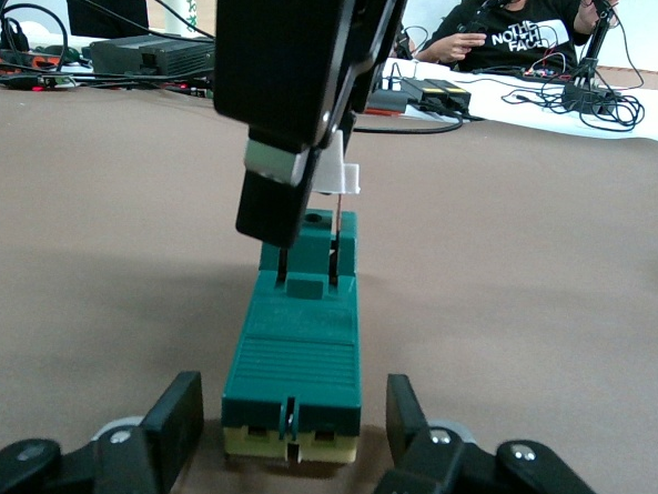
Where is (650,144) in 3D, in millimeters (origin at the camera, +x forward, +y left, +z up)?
(576, -434, 138)

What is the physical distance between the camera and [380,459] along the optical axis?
0.476ft

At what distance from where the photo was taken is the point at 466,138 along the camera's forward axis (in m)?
0.528

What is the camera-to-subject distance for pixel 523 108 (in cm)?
74.7

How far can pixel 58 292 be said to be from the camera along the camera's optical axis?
21.0 cm

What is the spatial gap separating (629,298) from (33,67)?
816 millimetres

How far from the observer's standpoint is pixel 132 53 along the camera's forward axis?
0.644 metres

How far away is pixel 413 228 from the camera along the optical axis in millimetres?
302

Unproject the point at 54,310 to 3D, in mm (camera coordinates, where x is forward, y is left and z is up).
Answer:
(198, 128, -29)

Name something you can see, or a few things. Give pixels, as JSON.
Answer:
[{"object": "seated person", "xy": [514, 28]}]

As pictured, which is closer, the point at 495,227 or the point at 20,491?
the point at 20,491

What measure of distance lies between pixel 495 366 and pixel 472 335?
0.020 meters

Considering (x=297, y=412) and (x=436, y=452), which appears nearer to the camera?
(x=436, y=452)

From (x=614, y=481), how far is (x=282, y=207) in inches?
5.71

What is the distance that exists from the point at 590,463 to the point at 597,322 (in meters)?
0.094

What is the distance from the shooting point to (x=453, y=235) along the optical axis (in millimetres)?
296

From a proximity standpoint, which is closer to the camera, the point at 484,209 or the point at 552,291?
the point at 552,291

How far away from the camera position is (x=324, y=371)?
13.9 cm
